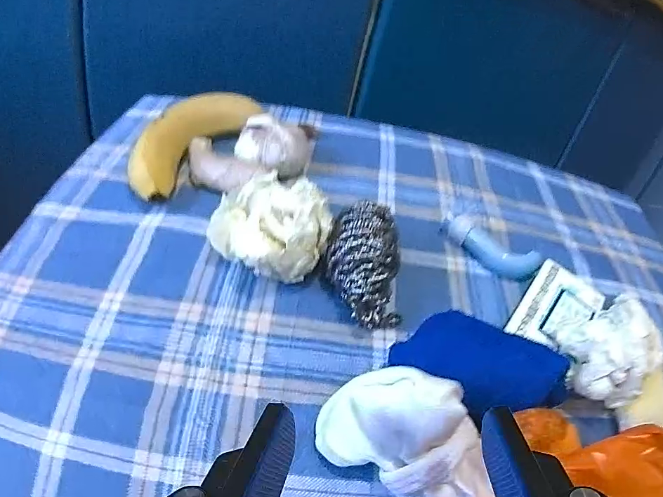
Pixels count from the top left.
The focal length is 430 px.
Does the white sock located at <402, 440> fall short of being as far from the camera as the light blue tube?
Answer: yes
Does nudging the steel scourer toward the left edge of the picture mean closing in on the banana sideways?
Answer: yes
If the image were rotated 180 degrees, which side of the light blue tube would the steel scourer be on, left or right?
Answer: right
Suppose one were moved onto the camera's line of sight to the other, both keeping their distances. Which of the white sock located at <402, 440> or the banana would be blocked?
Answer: the banana
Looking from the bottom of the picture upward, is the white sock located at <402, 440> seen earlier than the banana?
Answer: yes
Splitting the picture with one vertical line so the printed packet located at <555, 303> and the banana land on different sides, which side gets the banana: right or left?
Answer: left
